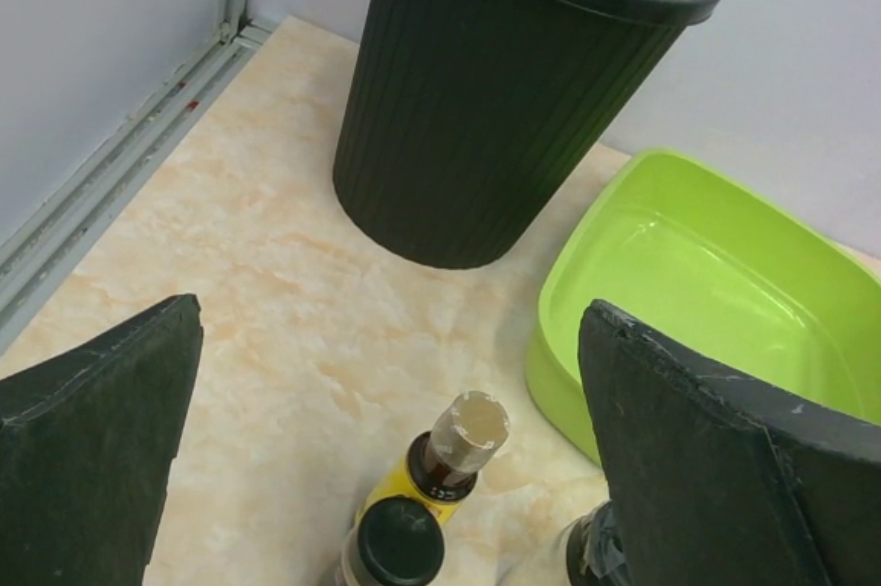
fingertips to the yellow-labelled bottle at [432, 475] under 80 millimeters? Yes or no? No
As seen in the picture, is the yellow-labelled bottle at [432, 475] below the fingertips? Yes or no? Yes.
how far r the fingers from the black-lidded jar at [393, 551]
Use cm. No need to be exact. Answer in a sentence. Right now, the black-lidded jar at [393, 551] is 18 centimeters from the gripper tips.
